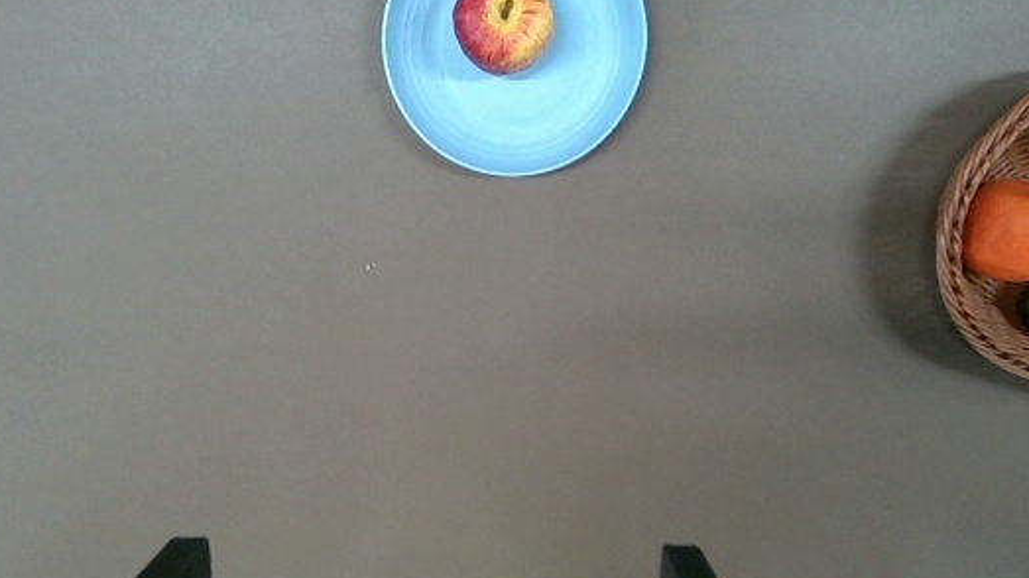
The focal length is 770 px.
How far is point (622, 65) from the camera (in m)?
0.58
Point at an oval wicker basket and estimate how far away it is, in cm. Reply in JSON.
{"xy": [1018, 146], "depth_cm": 58.3}
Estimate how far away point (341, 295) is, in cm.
64.8
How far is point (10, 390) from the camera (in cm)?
67.7
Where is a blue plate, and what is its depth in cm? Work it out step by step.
Pixel: (532, 120)
Edges: (382, 38), (646, 38)
Size in the image = 646 - 382 = 264 px
Actual size ≈ 19.8 cm
Distance = focal length · actual size / size in the image = 770 · 19.8 / 264 = 57.8 cm
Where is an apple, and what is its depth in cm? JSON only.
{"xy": [502, 16], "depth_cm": 52.9}
